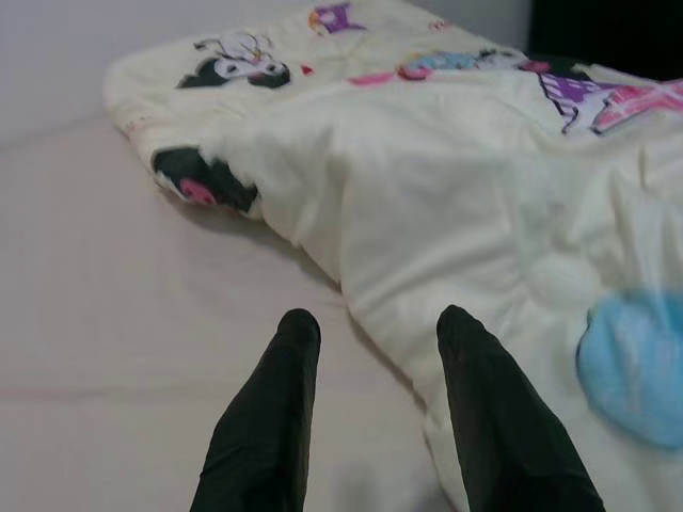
The estimated depth of point (353, 244) from the camera is 0.33m.
Taking point (654, 262) as the reference, point (584, 84) is farther away by 0.13m.
The real-world distance between point (584, 84) and point (145, 336) is approximately 0.44m.
Point (279, 299) lies at roughly 0.38m from the camera.
The z-distance from the camera to point (509, 192) is 0.27m.
The z-distance from the camera to point (145, 336) is 0.37m.
A string stretched from point (509, 192) to point (654, 262) would measure 0.09m.
The camera is separated from point (626, 108) by 0.33m.
